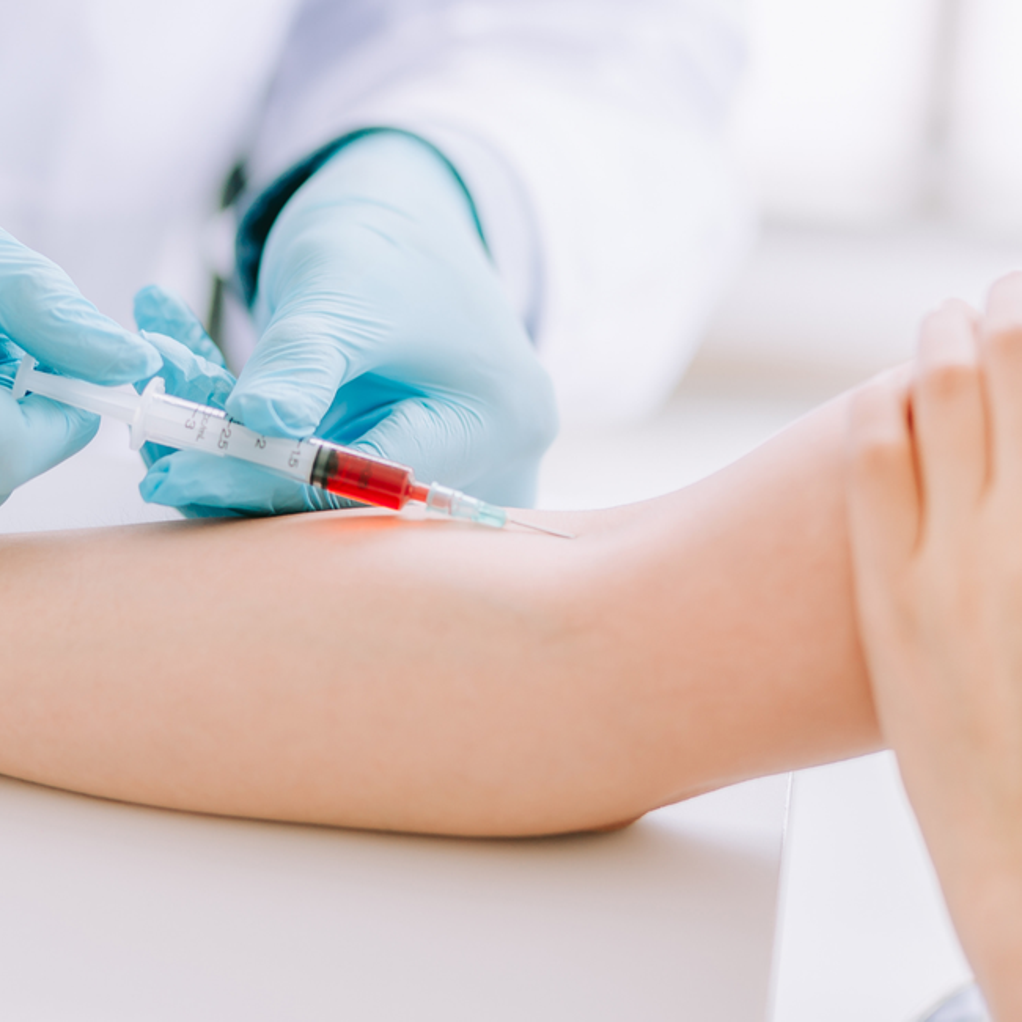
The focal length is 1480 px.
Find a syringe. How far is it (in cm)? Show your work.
Location: (263, 450)
Edges: (18, 374), (569, 535)
Size in the image = sqrt((569 - 18)^2 + (535 - 374)^2) = 574 px
Real size: about 13.0 cm
Depth = focal length * real size / size in the image = 1480 * 13.0 / 574 = 33.5 cm
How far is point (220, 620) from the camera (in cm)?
31.4
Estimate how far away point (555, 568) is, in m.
0.310
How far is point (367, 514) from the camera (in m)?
0.345
